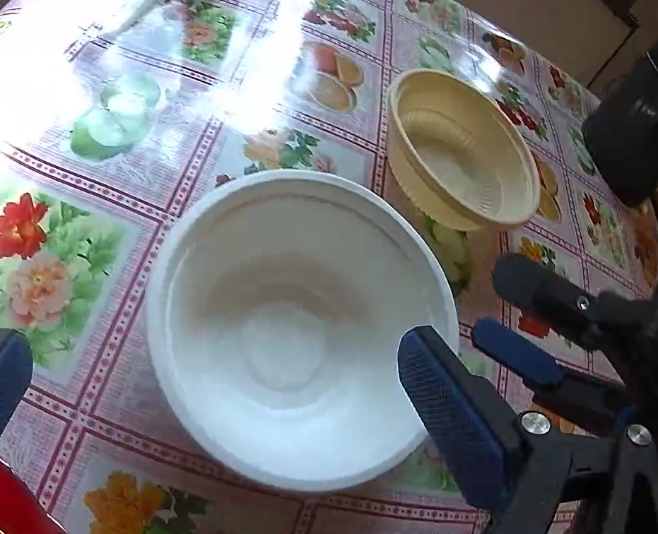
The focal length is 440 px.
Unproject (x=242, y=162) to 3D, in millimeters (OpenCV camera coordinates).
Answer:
(-56, -67, 273)

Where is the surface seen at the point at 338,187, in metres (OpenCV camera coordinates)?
(0.005, -0.040, 0.222)

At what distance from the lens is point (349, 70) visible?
1.192 feet

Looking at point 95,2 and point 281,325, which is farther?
point 95,2

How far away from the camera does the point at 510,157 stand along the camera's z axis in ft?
1.131

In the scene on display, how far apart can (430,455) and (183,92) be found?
0.958 feet

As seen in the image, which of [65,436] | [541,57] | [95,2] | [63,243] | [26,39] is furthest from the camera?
[541,57]

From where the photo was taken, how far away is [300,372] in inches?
8.82

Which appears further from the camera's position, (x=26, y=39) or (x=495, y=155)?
(x=495, y=155)

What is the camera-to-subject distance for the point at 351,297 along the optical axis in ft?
0.790

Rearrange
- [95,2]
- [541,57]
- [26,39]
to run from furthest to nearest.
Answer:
[541,57]
[95,2]
[26,39]

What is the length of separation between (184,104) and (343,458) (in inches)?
9.57

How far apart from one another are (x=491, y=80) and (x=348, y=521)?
1.565 feet

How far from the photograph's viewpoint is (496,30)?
0.536 meters

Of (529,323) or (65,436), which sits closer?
(65,436)

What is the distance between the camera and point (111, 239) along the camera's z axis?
216mm

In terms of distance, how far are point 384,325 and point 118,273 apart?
0.145 m

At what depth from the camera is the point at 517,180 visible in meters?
0.334

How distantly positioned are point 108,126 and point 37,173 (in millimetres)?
58

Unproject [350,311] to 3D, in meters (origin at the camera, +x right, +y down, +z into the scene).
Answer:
(0.012, 0.024, 0.241)

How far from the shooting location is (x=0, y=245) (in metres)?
0.185

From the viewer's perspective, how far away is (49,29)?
0.806ft

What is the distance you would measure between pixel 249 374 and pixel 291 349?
0.027 meters
